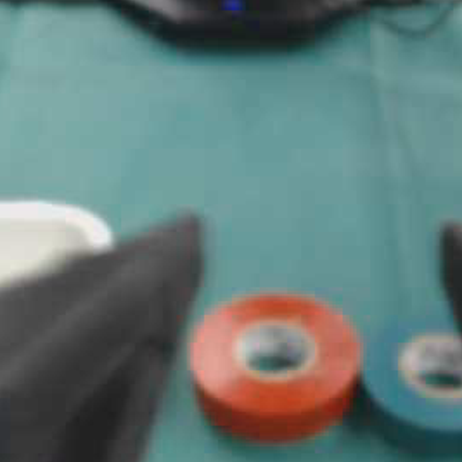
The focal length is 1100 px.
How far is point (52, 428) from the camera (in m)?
0.11
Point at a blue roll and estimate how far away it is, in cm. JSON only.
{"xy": [416, 376], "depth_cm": 48.3}
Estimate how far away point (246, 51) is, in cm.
74.5
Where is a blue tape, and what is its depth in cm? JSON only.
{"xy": [421, 421], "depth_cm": 44.5}
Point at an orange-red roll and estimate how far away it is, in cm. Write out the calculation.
Pixel: (274, 355)
Opposite edges: (191, 368), (359, 368)
Size in pixels = 359 - 191 = 168 px
True size: about 7.1 cm
Distance = focal length * true size / size in pixels = 1100 * 7.1 / 168 = 46.5 cm
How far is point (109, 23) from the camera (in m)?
0.77
